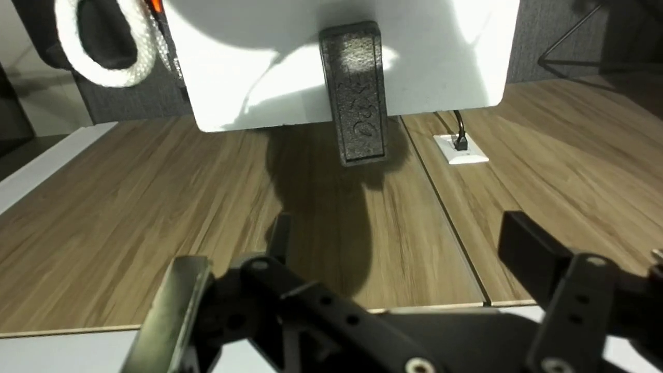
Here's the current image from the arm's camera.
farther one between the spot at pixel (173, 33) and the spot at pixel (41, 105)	The spot at pixel (41, 105).
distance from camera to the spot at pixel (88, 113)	133 cm.
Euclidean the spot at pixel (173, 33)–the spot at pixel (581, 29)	119 cm.
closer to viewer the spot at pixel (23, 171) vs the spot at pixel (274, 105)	The spot at pixel (274, 105).
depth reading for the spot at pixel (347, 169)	86 cm.
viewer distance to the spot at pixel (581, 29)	109 cm.
